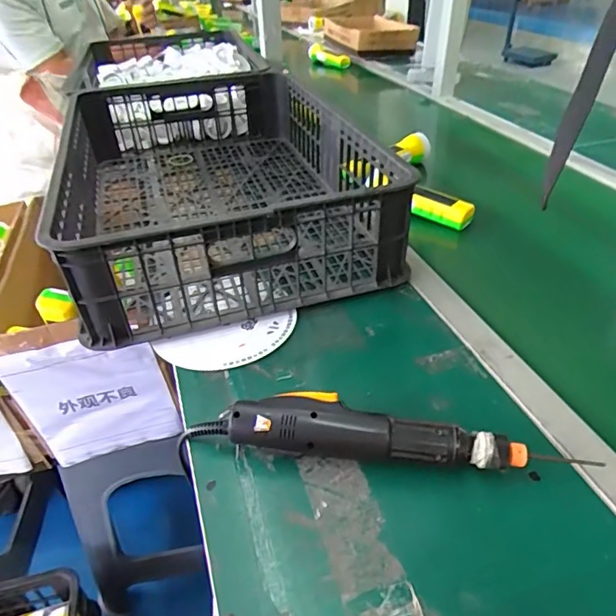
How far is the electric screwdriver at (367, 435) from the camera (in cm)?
42.3
